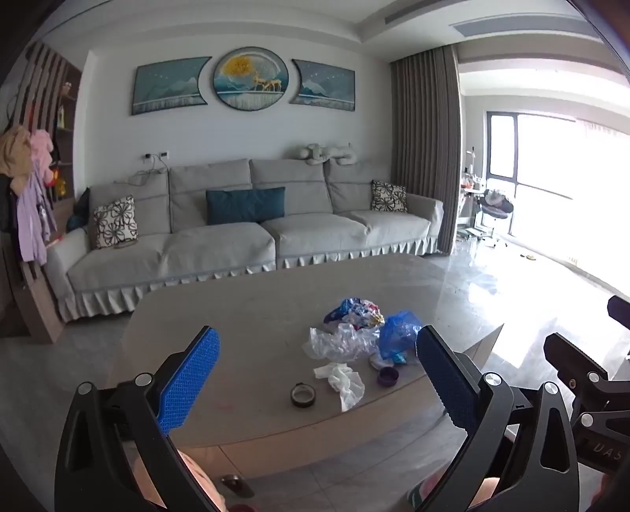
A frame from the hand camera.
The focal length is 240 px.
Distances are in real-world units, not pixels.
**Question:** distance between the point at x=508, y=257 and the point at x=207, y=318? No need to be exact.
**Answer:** roughly 3.3 m

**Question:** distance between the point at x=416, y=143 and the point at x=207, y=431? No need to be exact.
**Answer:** roughly 2.9 m

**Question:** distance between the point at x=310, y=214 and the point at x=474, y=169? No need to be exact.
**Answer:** roughly 3.2 m

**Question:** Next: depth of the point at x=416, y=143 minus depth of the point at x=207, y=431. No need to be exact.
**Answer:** The point at x=416, y=143 is 2.0 m farther back.

